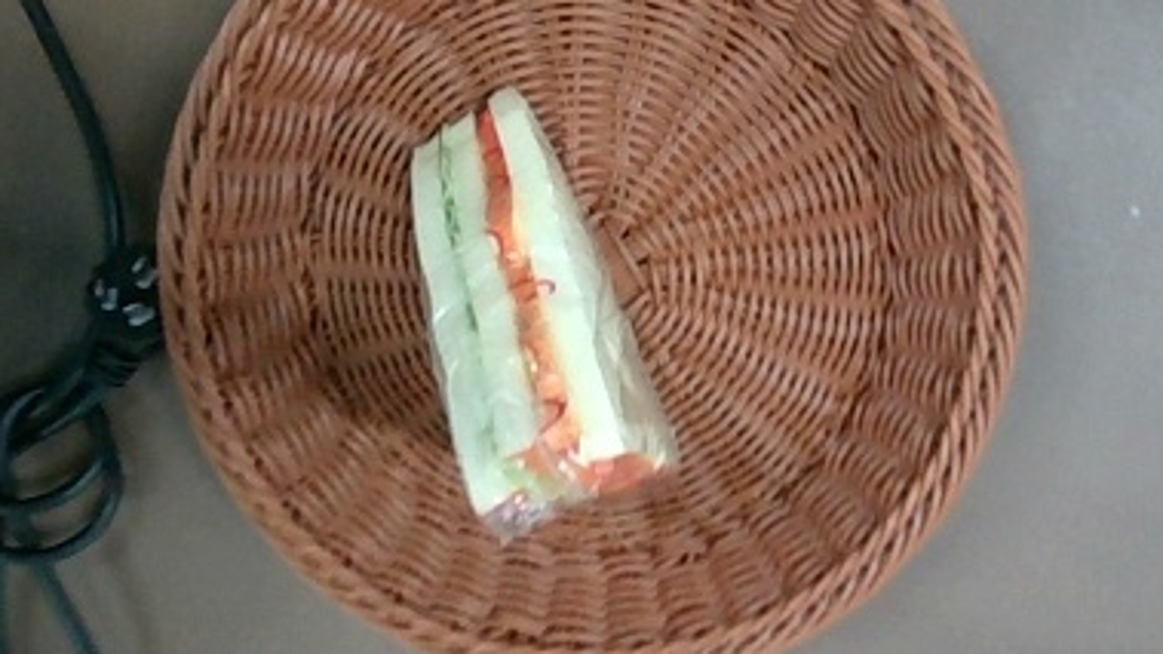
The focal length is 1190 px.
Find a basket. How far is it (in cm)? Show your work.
Position in the image: (765, 112)
Edge pixels: (164, 257), (1023, 257)
Size in pixels = 1023 − 164 = 859 px
Actual size ≈ 28.8 cm
Depth = focal length × actual size / size in pixels = 1190 × 28.8 / 859 = 39.9 cm
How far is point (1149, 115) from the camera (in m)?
0.435
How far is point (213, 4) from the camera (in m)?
0.440
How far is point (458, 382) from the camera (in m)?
0.357
